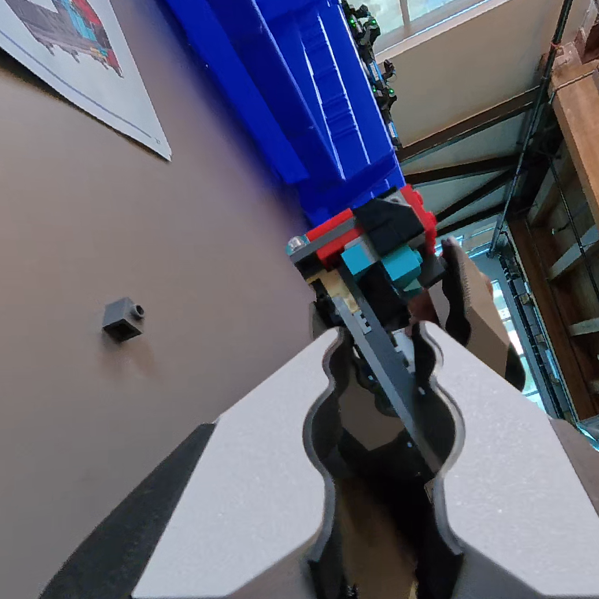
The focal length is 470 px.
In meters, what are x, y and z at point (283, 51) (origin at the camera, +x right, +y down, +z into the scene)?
(-0.004, -0.259, 0.581)

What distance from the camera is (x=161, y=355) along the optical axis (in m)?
0.177

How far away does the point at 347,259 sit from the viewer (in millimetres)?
144

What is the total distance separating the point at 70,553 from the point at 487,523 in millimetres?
96

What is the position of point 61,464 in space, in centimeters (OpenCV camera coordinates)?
(-5.5, 4.2, 12.1)

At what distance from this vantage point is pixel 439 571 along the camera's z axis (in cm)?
6.6

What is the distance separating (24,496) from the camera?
10.9 centimetres

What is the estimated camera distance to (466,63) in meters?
4.715

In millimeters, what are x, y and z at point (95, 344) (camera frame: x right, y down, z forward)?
(-57, 16, 151)

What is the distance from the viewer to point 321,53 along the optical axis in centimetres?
55.2

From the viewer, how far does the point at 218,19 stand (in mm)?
342

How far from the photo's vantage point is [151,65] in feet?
0.953

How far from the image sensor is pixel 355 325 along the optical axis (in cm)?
14.1
